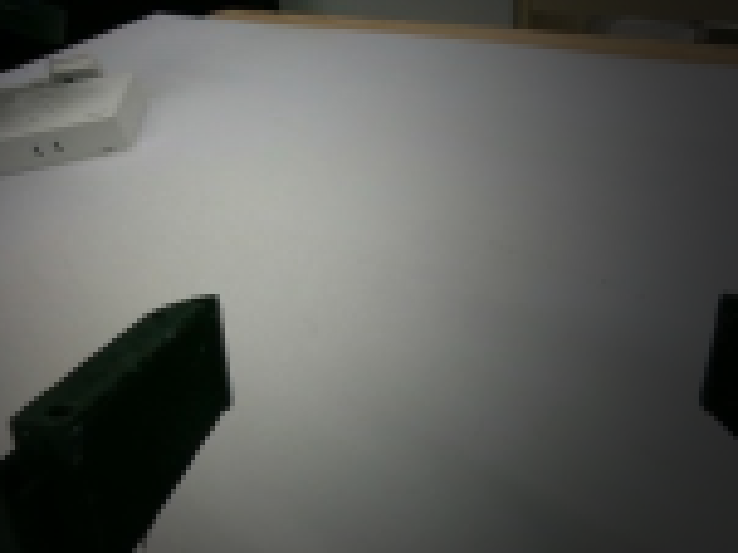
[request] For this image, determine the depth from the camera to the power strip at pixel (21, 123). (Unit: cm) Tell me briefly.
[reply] About 35.7 centimeters from the camera.
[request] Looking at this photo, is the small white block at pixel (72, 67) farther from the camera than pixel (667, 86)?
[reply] Yes
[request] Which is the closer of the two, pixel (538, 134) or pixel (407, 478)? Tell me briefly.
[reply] The nearer one is pixel (407, 478).
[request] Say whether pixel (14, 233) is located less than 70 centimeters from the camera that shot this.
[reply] Yes
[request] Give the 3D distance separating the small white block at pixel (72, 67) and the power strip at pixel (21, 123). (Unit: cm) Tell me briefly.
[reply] approx 8.5 centimeters
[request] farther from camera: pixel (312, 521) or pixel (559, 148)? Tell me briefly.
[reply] Pixel (559, 148) lies farther out.
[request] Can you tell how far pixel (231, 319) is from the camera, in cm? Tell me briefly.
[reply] 21.4 centimeters.
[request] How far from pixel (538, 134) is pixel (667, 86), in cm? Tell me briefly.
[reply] Straight line: 10.2 centimeters.
